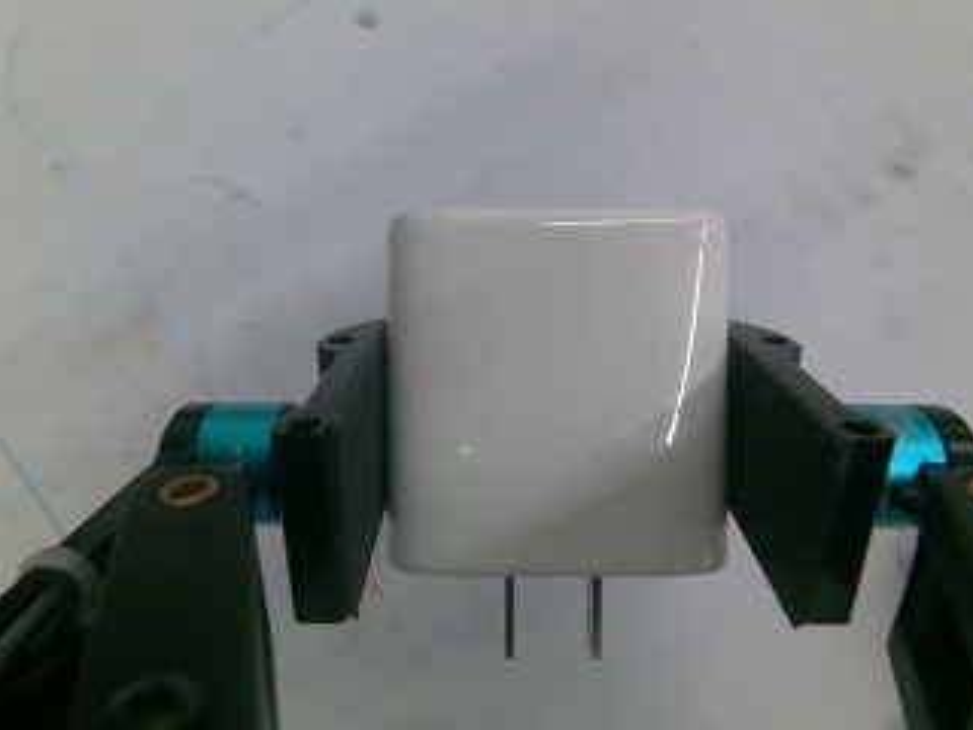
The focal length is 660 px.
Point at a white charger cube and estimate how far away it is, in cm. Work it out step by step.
Location: (557, 305)
Edge pixels: (557, 211), (557, 573)
Size in the image = 573 - 211 = 362 px
Real size ≈ 5.1 cm
Depth = focal length × real size / size in the image = 660 × 5.1 / 362 = 9.3 cm
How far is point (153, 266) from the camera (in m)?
0.170
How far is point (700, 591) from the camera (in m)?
0.162
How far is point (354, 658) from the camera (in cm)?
16.2
